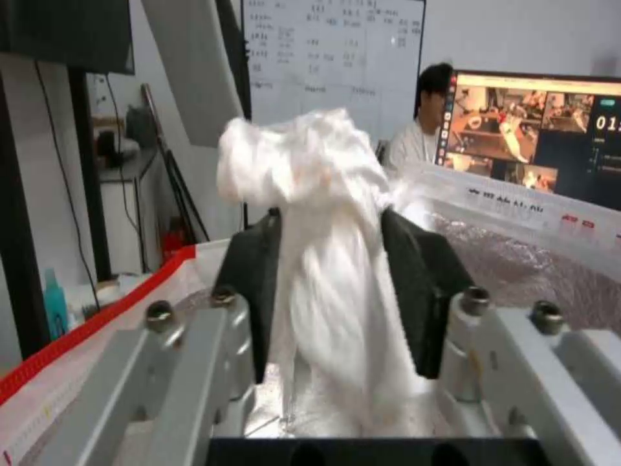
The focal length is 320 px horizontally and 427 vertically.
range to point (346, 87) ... 2.8 metres
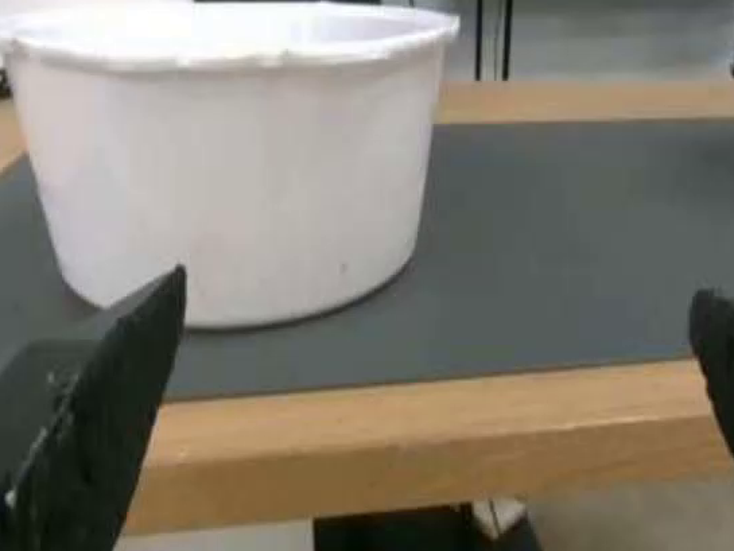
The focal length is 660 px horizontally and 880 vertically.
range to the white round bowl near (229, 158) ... 0.3 metres
